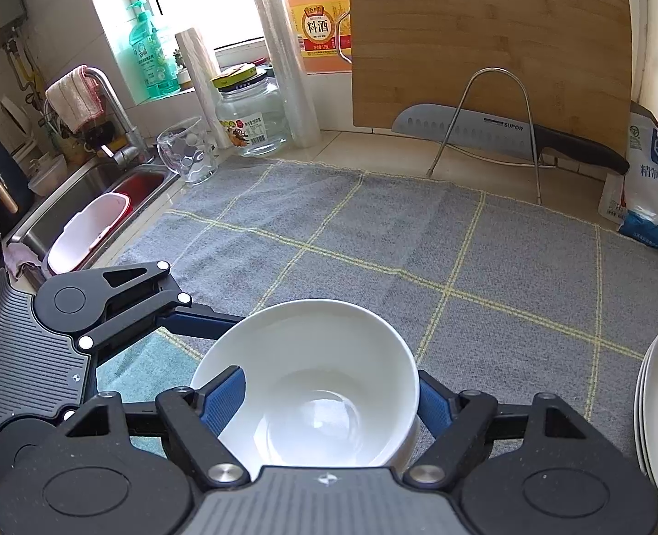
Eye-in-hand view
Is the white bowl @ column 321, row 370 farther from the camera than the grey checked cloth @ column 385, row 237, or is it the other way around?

grey checked cloth

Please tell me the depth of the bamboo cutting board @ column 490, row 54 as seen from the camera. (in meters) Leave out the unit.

0.309

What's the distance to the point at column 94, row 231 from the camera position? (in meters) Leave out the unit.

0.617

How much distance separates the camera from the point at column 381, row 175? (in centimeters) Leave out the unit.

43.4

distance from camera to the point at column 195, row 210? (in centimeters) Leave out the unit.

46.2

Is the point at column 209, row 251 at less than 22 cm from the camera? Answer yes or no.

no

